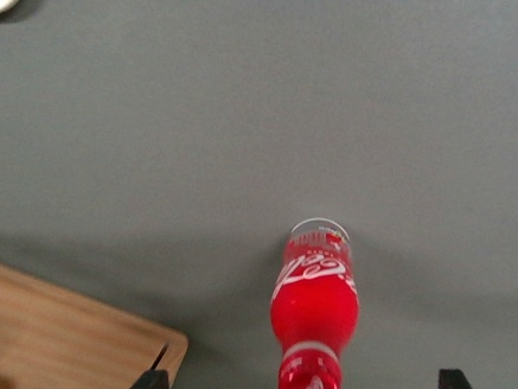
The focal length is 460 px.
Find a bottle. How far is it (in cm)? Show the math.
Location: (313, 318)
Opposite edges: (271, 324), (358, 315)
Size in the image = √((358 - 271)² + (324 - 315)²) = 87 px
Actual size ≈ 4.9 cm
Distance = focal length × actual size / size in the image = 460 × 4.9 / 87 = 25.9 cm
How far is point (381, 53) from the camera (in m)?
0.327
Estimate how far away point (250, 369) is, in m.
0.404
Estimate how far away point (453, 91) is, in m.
0.335
